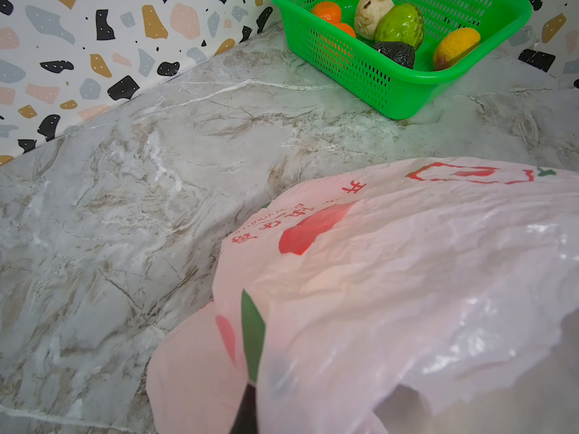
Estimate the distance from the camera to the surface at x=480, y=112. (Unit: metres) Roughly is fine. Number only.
0.43
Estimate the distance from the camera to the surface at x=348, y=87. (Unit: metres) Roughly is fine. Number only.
0.44
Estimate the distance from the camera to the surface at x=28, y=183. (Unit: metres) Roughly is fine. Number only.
0.38
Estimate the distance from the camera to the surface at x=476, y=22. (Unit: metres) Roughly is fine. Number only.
0.44
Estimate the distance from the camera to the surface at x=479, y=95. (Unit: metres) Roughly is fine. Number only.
0.45
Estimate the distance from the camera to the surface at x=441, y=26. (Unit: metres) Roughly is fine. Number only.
0.48
